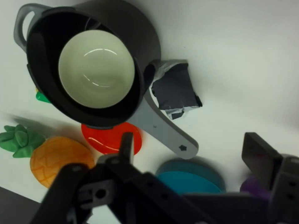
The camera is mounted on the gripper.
In this image, the depth of the spot at 211,67 is roughly 25 cm.
In this image, the depth of the spot at 135,105 is roughly 21 cm.
In this image, the depth of the spot at 184,23 is roughly 23 cm.
In this image, the depth of the long grey handle at 166,134 is roughly 22 cm.
In this image, the depth of the pot at 133,34 is roughly 19 cm.
In this image, the depth of the spot at 55,94 is roughly 24 cm.
Looking through the camera, the spot at 190,96 is about 26 cm away.
The offset in depth of the spot at 168,112 relative to the spot at 122,163 is 16 cm.
